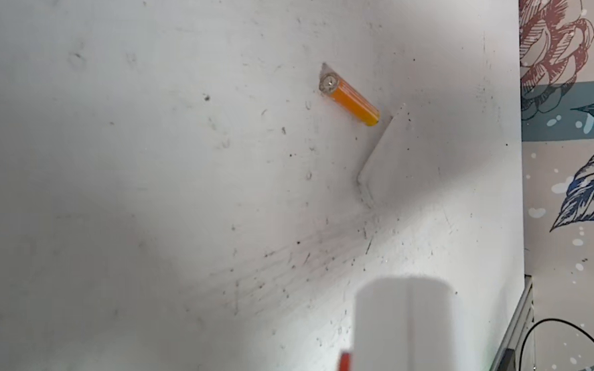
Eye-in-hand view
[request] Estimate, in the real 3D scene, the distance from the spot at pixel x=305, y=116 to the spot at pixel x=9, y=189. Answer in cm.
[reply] Approximately 11.0 cm
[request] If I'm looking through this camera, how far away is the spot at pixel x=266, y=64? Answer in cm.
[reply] Approximately 17.8 cm
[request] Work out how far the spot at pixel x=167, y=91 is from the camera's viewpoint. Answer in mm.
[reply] Approximately 145 mm
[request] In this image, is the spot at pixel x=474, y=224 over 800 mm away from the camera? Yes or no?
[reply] No
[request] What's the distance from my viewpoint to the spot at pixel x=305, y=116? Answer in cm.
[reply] Approximately 19.8 cm
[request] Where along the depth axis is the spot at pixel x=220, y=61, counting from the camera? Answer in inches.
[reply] Approximately 6.3 in
